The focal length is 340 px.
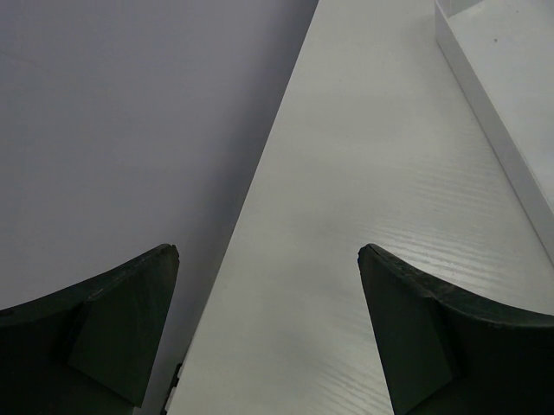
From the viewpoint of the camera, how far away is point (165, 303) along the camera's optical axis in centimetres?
13.6

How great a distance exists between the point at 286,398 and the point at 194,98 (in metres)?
0.232

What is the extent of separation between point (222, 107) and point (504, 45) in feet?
0.696

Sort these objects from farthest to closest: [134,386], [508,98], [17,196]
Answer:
[508,98] → [17,196] → [134,386]

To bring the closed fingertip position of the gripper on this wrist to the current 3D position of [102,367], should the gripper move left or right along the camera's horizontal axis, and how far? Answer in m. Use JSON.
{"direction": "left", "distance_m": 0.041}

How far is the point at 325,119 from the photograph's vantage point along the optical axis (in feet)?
0.902

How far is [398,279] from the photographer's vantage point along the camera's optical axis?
0.100m

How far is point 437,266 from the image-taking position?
8.38 inches

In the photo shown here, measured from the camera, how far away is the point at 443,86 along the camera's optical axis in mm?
241

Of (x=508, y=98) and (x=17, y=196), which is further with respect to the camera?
(x=508, y=98)

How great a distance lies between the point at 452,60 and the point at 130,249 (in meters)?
0.269

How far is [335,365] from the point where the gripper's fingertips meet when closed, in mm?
121

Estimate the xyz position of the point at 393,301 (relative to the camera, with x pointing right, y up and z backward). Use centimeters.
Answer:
(3.6, -2.8, -10.6)

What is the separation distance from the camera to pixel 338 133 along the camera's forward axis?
10.49 inches

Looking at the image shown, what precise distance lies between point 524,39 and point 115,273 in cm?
27.9

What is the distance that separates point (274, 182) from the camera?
27.9 cm

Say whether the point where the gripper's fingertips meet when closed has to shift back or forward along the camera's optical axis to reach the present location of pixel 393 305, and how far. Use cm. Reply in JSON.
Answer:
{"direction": "back", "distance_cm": 4.4}

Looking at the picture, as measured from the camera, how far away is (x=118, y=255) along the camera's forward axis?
24.5 cm

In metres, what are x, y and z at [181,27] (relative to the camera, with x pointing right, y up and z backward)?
(-0.070, 0.132, -0.239)

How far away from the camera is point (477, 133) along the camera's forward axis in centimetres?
22.2

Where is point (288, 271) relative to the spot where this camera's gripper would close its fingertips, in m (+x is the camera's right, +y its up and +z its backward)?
(0.013, -0.028, -0.105)

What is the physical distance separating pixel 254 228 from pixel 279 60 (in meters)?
0.164

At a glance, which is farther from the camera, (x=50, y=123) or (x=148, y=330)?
(x=50, y=123)

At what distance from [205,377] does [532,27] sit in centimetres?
33.9

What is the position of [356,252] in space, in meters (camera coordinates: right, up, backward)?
(0.054, -0.028, -0.237)

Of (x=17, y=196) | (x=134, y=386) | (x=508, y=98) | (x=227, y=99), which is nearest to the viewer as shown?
(x=134, y=386)
